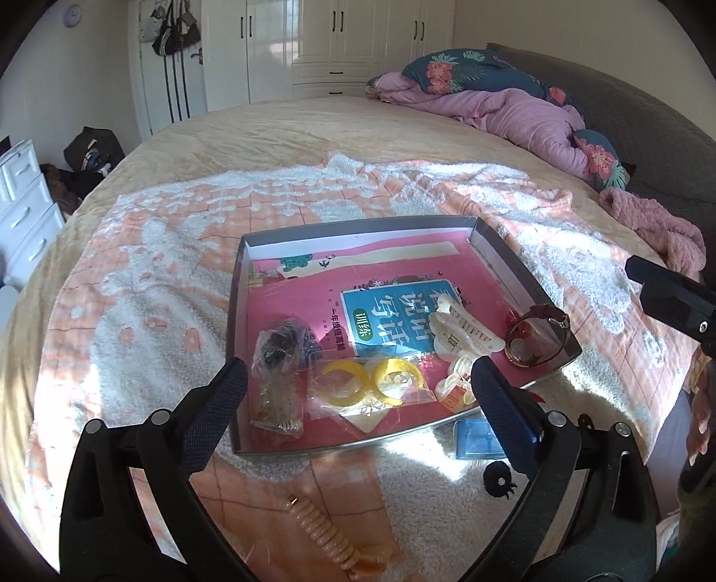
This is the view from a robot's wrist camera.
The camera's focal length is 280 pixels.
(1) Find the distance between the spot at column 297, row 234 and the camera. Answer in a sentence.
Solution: Along the camera's viewing axis, the spot at column 297, row 234 is 30.1 cm out.
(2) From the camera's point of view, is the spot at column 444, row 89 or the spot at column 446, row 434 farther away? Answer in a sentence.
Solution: In terms of distance to the camera, between the spot at column 446, row 434 and the spot at column 444, row 89 the larger belongs to the spot at column 444, row 89.
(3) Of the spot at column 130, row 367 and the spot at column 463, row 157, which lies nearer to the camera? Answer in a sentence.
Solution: The nearer to the camera, of the spot at column 130, row 367 and the spot at column 463, row 157, is the spot at column 130, row 367.
